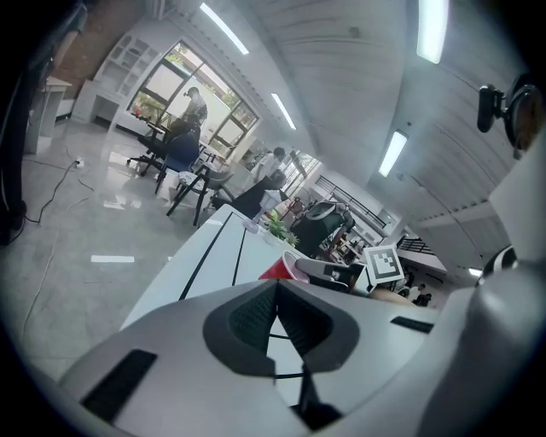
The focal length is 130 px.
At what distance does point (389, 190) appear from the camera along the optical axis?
8.687 ft

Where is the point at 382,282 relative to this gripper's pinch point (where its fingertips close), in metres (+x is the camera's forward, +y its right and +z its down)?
(0.045, 0.160, 0.047)

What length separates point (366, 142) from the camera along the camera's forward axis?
2058mm

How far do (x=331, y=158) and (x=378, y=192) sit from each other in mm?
1777

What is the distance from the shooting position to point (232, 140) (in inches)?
155.41

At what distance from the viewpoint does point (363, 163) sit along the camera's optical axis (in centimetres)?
268.9

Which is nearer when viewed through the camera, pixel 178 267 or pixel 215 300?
pixel 215 300

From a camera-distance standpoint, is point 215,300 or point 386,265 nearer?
point 215,300

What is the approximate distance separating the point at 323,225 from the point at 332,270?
1717 millimetres

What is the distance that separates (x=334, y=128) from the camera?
2420 mm

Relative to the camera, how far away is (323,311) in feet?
0.203

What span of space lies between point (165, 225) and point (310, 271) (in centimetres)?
162.1

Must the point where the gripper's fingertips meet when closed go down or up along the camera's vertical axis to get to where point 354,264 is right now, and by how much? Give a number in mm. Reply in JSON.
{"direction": "down", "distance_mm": 26}

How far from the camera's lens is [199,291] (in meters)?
0.179

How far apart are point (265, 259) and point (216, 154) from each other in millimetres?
3225

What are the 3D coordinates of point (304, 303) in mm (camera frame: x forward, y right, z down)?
(72, 19, 54)

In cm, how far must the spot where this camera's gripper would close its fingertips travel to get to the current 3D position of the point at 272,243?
43.0

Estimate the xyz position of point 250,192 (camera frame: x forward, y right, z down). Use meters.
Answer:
(1.136, -0.222, -0.233)

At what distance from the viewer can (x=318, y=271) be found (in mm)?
214

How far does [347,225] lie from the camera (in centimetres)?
187.6

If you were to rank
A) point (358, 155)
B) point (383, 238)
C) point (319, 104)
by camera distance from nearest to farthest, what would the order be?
point (319, 104) → point (358, 155) → point (383, 238)

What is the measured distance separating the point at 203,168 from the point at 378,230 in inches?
158.98

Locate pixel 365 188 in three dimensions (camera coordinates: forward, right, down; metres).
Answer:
(3.514, 2.839, -0.946)

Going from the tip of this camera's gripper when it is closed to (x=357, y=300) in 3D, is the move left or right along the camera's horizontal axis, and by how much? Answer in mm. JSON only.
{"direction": "right", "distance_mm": 44}

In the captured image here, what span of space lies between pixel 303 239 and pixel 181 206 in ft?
6.256

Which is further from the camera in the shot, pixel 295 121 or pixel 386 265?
pixel 295 121

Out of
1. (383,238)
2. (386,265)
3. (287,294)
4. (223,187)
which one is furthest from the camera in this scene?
(383,238)
